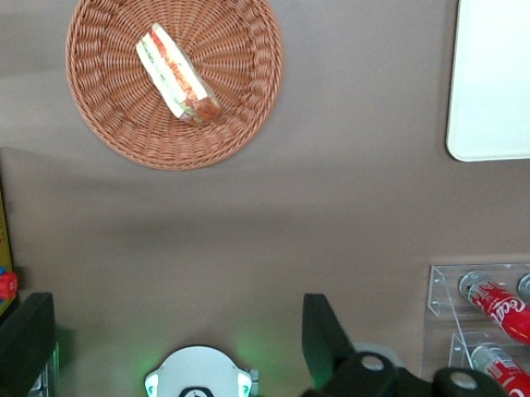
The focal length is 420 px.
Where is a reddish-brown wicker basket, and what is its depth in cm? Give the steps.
Position in the image: (112, 8)
Opposite edges: (75, 103), (273, 13)
Apparent size = √((273 − 75)² + (103 − 13)²) = 217 px
Actual size ≈ 29.2 cm
Distance = focal length × actual size ÷ apparent size = 420 × 29.2 ÷ 217 = 56.5 cm
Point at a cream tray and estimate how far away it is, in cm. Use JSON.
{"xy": [506, 62], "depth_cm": 61.8}
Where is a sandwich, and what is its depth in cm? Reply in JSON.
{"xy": [176, 75], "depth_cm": 52.9}
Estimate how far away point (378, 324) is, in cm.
72.7
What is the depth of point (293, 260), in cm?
69.8
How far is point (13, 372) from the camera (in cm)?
11.8
